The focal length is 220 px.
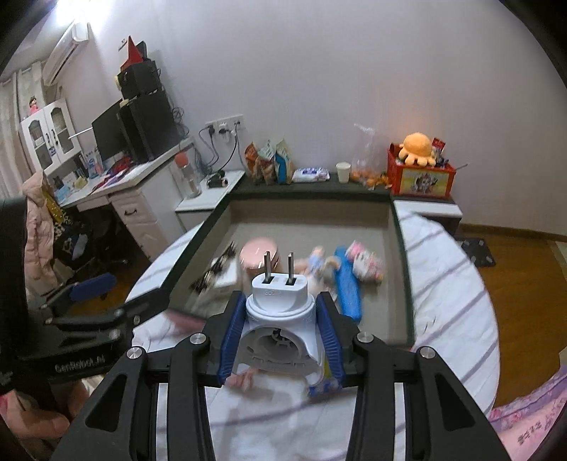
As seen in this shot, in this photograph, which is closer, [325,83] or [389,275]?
[389,275]

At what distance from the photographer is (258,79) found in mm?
895

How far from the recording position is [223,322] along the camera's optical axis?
86 mm

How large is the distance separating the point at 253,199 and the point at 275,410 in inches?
12.61

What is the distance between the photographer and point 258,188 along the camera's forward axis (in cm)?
116.5

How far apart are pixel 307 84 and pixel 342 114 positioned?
0.23 meters

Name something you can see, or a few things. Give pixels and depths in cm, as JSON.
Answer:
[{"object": "white plug adapter", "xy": [279, 312], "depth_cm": 10.2}, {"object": "dark-rimmed pink box", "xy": [402, 269], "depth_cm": 21.8}]

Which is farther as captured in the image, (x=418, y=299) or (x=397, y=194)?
(x=397, y=194)

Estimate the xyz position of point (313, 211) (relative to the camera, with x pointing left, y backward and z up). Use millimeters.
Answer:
(-57, -360, 52)

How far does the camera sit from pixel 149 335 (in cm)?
24.8

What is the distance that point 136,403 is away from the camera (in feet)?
0.14

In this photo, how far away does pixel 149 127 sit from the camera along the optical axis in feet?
2.92

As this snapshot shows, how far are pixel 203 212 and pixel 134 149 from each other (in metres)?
0.56

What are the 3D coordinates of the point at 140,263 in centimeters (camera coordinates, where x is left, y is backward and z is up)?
(112.9, -152.1, -16.6)

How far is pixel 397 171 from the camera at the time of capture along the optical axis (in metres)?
0.85

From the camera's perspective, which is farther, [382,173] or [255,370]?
[382,173]

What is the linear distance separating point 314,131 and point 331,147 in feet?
0.41

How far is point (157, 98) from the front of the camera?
878 mm
